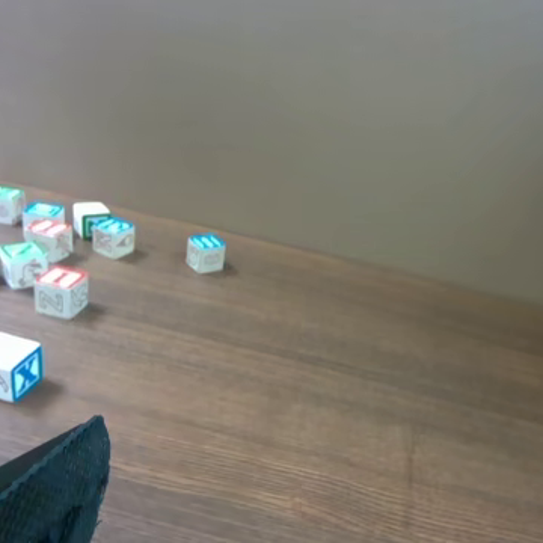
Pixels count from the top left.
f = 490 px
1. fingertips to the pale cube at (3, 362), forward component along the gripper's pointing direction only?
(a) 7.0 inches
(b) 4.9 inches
(a) 7.0 inches
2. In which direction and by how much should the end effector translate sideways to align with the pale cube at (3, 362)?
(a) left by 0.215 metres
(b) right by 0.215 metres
(a) left by 0.215 metres
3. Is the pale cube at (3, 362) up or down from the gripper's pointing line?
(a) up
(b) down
(b) down
